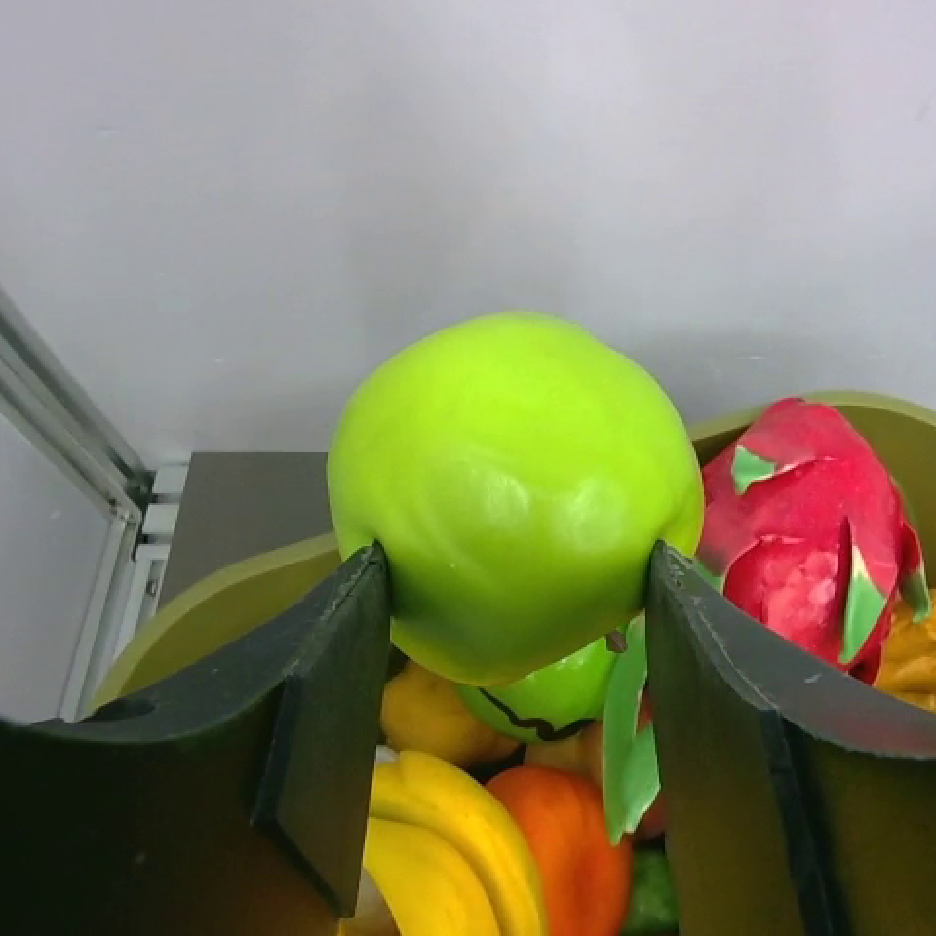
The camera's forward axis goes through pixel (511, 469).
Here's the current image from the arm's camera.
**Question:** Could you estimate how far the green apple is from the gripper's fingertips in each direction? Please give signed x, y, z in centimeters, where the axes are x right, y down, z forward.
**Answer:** (-0.1, -1.6, -2.0)

